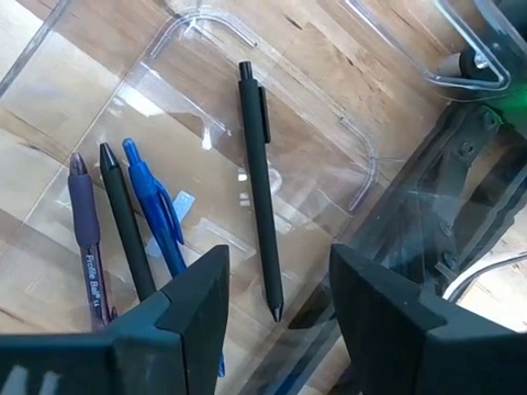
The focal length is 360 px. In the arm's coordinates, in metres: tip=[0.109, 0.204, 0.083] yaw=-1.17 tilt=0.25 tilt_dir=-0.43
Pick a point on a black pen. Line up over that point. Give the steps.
Black pen: pixel (258, 188)
Going straight down, the gripper lands at: (238, 199)
Offset right in the picture ≈ 0.011 m
Offset up in the picture ≈ 0.007 m
Picture right, in the arm's axes = (cos(yaw), sin(yaw)) = (cos(-1.17), sin(-1.17)) = (0.390, -0.921)
Picture up, in the arm's axes = (-sin(yaw), cos(yaw)) = (0.921, 0.390)
Move = offset right × picture right + offset up × picture up = 0.011 × (0.390, -0.921) + 0.007 × (0.921, 0.390) = (0.011, -0.007) m
Goal = tip + move = (0.109, 0.204) + (0.011, -0.007) = (0.120, 0.197) m
Distance to move = √(0.011² + (-0.007)²) = 0.013 m
Lined up already (within 0.02 m)? 0.013 < 0.02, so yes
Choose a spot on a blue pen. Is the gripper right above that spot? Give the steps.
Blue pen: pixel (150, 209)
Going straight down, the gripper lands at: (238, 199)
Offset right in the picture ≈ -0.047 m
Offset up in the picture ≈ -0.002 m
Picture right, in the arm's axes = (cos(yaw), sin(yaw)) = (cos(-1.17), sin(-1.17)) = (0.390, -0.921)
Picture up, in the arm's axes = (-sin(yaw), cos(yaw)) = (0.921, 0.390)
Move = offset right × picture right + offset up × picture up = -0.047 × (0.390, -0.921) + (-0.002) × (0.921, 0.390) = (-0.020, 0.043) m
Goal = tip + move = (0.109, 0.204) + (-0.020, 0.043) = (0.089, 0.247) m
Distance to move = √((-0.020)² + 0.043²) = 0.047 m
Lined up (within 0.02 m)? 0.047 ≥ 0.02, so no
